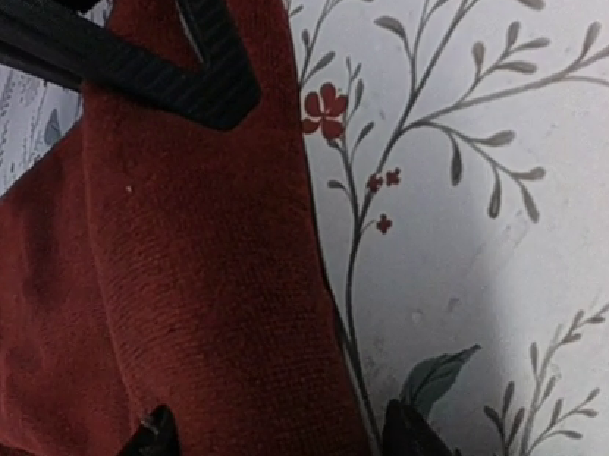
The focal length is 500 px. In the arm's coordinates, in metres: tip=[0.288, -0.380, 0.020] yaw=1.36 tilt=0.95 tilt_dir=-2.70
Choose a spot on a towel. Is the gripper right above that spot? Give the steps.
Towel: at (159, 279)
Going straight down, the gripper lands at: (285, 429)
Error right in the image ≈ -0.016 m
Error up in the image ≈ 0.031 m
Image right, in the arm's axes = (cos(yaw), sin(yaw)) = (cos(1.36), sin(1.36)) = (0.209, 0.978)
Image up, in the arm's axes = (-sin(yaw), cos(yaw)) = (-0.978, 0.209)
Move = error right × image right + error up × image up = -0.016 × (0.209, 0.978) + 0.031 × (-0.978, 0.209) = (-0.034, -0.009) m
Target = tip + move = (0.288, -0.380) + (-0.034, -0.009) = (0.254, -0.389) m
Length of the move = √((-0.034)² + (-0.009)²) = 0.035 m
Lined up (within 0.02 m)? 0.035 ≥ 0.02, so no
